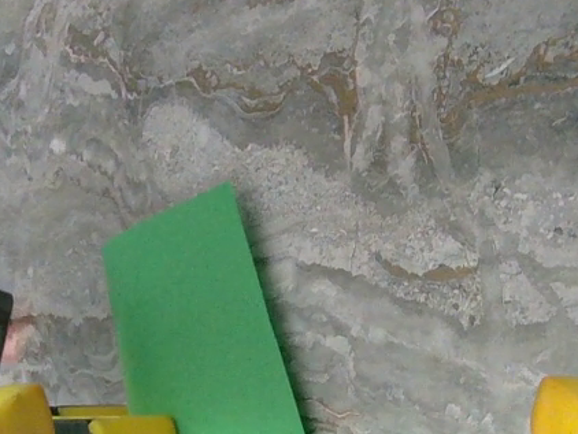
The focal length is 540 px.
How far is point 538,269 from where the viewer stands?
15.8 cm

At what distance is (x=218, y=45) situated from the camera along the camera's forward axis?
277mm

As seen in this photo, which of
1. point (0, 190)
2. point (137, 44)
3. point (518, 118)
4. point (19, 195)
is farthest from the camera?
point (0, 190)

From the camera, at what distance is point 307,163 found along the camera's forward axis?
0.227 metres

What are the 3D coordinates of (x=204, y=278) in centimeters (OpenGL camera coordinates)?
(-3.9, -2.9, -25.1)

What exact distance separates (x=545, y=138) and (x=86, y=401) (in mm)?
335

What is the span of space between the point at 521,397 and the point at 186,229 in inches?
6.45

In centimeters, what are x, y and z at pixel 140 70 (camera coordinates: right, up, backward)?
(-9.4, 9.3, -33.5)

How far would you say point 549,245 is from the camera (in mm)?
156

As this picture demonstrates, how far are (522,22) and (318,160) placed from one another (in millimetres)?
92

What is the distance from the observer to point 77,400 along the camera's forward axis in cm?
37.8

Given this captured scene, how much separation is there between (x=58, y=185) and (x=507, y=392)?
1.209ft

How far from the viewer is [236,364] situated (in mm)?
234

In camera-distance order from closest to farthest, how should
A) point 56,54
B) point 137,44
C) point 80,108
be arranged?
1. point 137,44
2. point 80,108
3. point 56,54

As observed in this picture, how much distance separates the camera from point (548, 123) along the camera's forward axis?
15.7 cm

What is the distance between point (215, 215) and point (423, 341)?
11.3cm

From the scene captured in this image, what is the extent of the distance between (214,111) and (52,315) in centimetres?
24.2

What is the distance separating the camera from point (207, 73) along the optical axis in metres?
0.282

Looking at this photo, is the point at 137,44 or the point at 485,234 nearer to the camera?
the point at 485,234

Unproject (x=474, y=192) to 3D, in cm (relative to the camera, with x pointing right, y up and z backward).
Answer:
(6.0, 0.8, -17.3)

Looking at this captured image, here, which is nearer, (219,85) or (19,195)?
(219,85)

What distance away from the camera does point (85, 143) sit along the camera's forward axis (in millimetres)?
390

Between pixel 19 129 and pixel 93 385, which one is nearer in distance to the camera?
pixel 93 385
